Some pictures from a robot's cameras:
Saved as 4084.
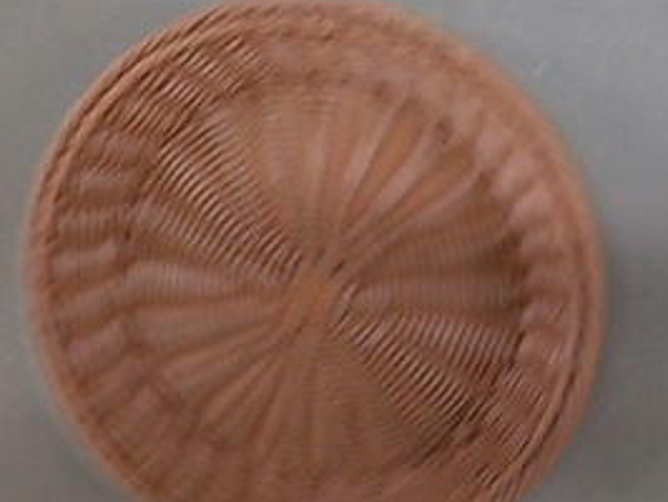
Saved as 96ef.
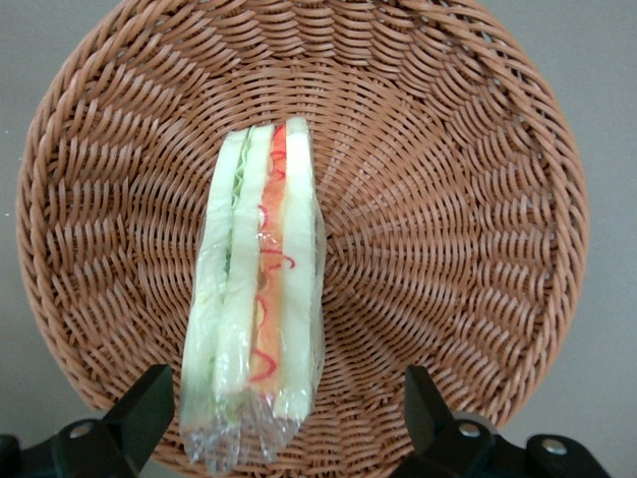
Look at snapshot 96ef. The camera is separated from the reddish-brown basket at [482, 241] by 23.9 cm.
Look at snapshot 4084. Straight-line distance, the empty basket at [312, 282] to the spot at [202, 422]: 10.6 cm.
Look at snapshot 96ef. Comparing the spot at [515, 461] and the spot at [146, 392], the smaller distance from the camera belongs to the spot at [515, 461].
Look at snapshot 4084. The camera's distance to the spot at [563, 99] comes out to 49.7 cm.
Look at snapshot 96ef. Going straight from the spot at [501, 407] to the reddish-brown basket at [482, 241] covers 9.4 cm.
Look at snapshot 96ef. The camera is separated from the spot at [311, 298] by 16.3 cm.
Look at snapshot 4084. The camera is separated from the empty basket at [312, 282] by 52.7 cm.
